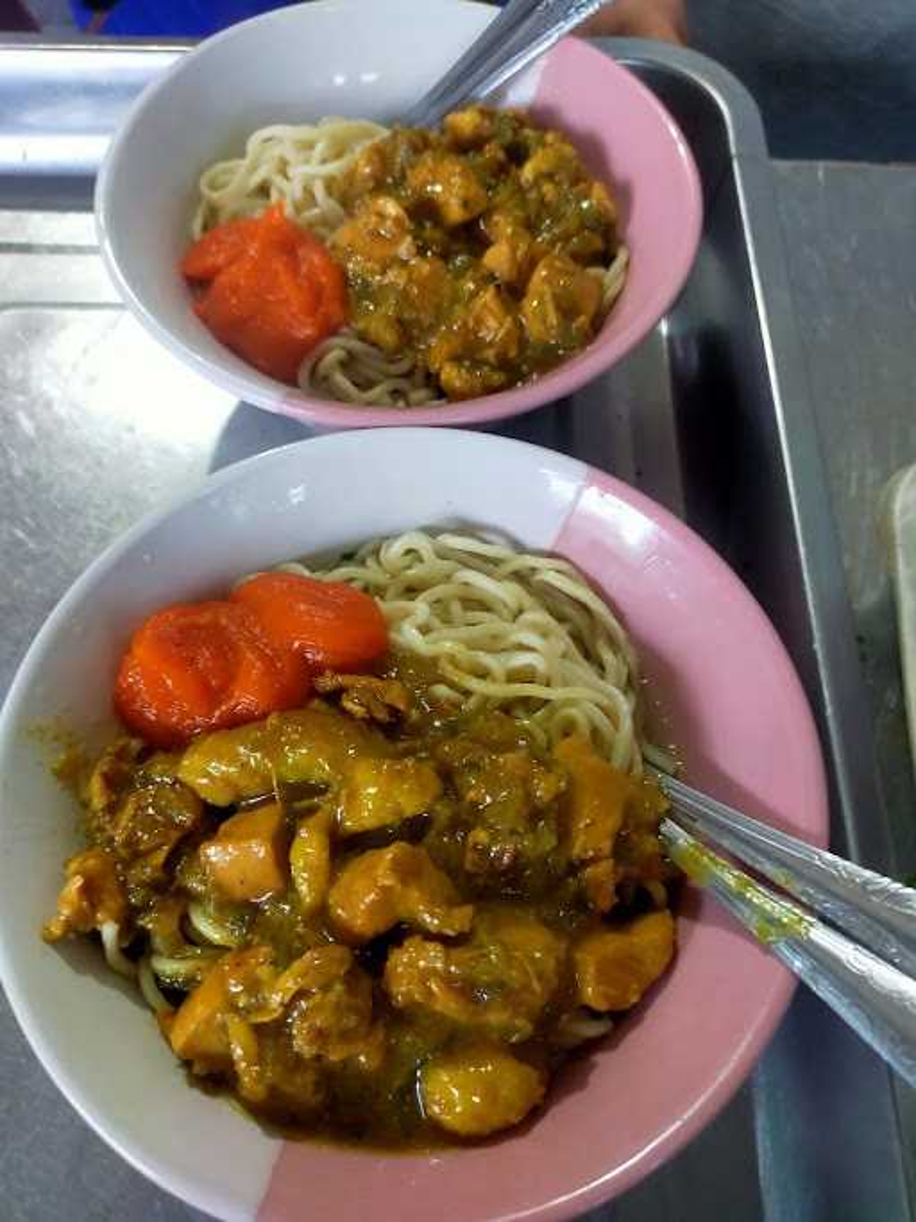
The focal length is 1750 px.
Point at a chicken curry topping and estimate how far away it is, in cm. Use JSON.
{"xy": [374, 899], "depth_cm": 36.5}
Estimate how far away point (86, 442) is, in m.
0.507
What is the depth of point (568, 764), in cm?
39.0
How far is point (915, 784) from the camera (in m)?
0.461
